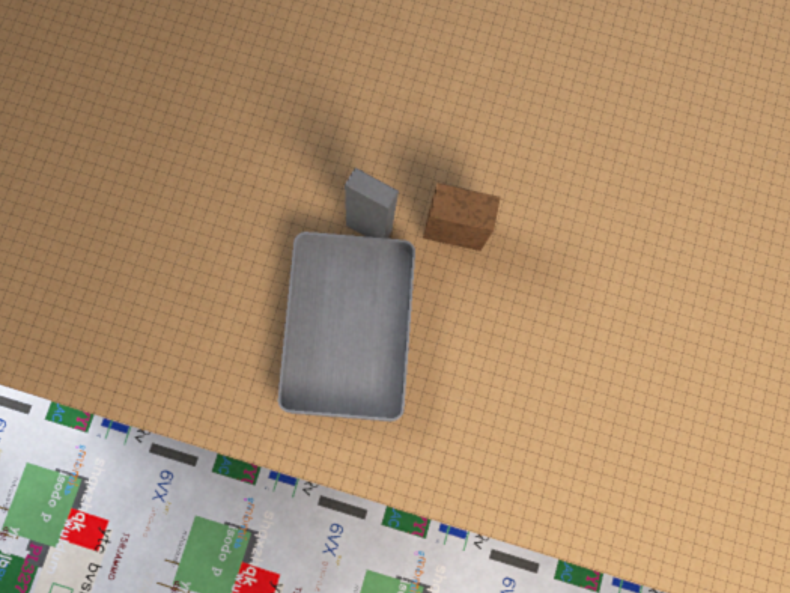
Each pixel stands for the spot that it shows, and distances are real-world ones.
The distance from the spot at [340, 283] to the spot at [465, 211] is 4.3 inches.
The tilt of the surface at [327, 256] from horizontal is 0 deg.
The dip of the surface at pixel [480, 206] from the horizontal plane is 0 deg.
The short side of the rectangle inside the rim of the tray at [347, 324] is 3.3 inches.
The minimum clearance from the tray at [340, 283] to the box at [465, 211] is 0.5 inches.
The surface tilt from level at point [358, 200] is 89 deg.
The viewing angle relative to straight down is 10 deg.
